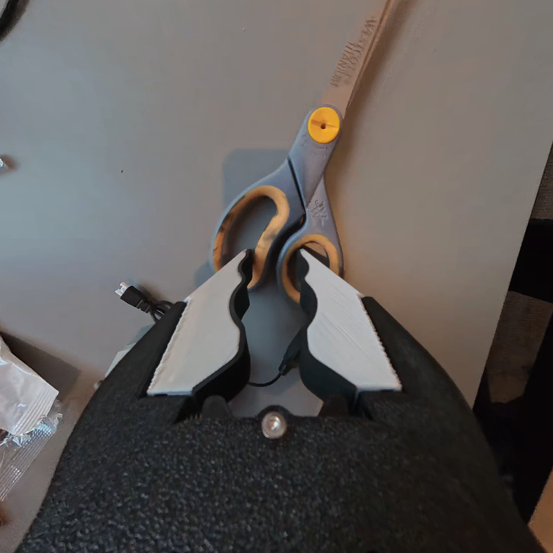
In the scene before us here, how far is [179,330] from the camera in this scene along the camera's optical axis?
0.264 feet

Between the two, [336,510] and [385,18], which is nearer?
[336,510]

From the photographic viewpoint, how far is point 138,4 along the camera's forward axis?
4.86 inches

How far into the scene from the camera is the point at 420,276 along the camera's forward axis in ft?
0.506

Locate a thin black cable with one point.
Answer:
(140, 302)

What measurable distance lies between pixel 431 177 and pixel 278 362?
0.519 ft

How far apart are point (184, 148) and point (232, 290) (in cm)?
10.0

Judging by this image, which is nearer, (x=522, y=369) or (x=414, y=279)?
(x=414, y=279)

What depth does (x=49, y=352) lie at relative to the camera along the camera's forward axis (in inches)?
6.91

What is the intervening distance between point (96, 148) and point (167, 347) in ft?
0.465

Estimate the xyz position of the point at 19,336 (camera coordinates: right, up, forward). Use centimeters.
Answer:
(-19.1, -4.5, 17.3)

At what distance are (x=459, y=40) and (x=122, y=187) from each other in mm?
208

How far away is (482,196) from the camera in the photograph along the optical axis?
0.141 m

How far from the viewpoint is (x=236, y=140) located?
13.8 cm

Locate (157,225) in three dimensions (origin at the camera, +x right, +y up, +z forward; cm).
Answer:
(-7.7, 3.3, 15.1)

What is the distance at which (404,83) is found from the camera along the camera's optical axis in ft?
0.423

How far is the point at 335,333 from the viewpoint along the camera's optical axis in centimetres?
8.0

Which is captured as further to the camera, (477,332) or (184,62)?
(477,332)
